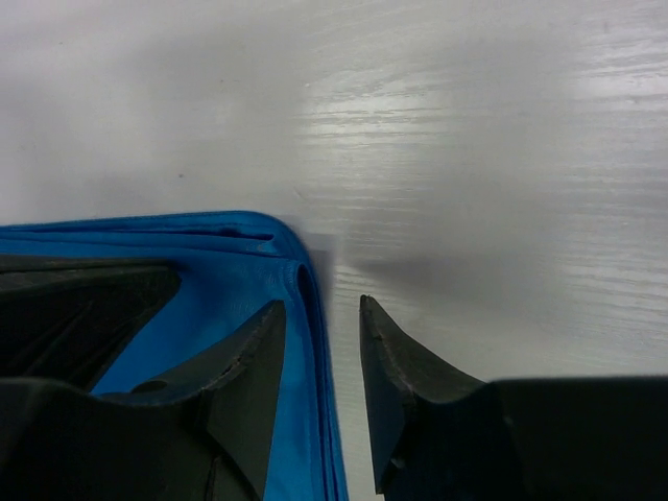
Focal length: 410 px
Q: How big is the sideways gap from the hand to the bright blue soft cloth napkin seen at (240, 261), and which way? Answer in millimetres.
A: 36 mm to the left
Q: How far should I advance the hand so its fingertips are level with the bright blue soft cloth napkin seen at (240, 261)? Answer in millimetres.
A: 33 mm
